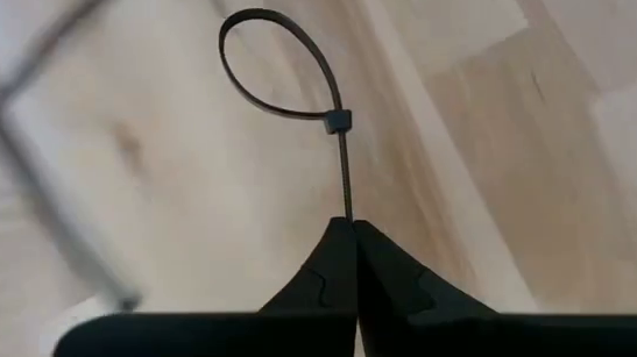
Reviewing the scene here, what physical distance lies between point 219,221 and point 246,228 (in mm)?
12

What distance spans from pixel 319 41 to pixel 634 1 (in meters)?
0.111

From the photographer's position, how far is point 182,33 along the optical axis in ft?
0.521

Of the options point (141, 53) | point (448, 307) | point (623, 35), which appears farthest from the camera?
point (141, 53)

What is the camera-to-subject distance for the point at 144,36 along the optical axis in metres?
0.162

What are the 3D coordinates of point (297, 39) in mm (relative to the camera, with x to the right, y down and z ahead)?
(-8, -55, 150)

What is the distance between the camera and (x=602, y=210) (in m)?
0.133

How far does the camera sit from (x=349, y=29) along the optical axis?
14.6cm

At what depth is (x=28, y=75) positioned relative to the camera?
0.571 feet

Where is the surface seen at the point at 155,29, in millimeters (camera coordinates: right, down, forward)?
(-70, -64, 161)

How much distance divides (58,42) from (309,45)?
0.117 metres

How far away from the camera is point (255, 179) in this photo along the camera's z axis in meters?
0.156

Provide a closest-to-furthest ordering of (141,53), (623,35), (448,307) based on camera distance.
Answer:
(448,307) → (623,35) → (141,53)

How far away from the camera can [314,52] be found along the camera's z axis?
148mm

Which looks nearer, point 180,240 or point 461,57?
point 461,57

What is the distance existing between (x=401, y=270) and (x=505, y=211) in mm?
84

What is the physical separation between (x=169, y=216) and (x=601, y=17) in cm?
18.3

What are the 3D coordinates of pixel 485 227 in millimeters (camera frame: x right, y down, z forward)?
(63, 18, 140)

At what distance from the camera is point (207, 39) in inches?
6.18

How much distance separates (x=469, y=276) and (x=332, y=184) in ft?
0.207

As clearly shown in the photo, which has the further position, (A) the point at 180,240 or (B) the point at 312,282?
(A) the point at 180,240

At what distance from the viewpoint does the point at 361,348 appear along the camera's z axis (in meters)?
0.150

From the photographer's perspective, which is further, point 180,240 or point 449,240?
point 180,240
